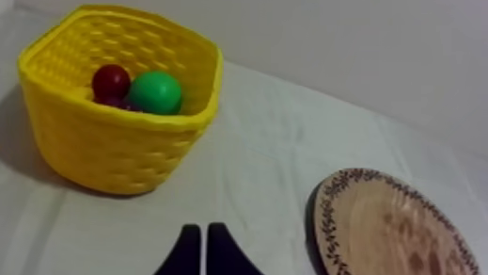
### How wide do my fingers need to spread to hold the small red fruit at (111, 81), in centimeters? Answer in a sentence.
In reality, the small red fruit at (111, 81) is 5 centimeters wide.

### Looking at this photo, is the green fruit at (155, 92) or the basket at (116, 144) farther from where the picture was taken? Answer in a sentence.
Given the green fruit at (155, 92) and the basket at (116, 144), the farther one from the lens is the green fruit.

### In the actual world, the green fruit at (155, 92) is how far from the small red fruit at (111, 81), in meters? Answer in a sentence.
Taking depth into account, the green fruit at (155, 92) and the small red fruit at (111, 81) are 0.06 meters apart.

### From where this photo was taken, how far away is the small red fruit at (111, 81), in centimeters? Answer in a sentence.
Along the camera's viewing axis, the small red fruit at (111, 81) is 42 centimeters out.

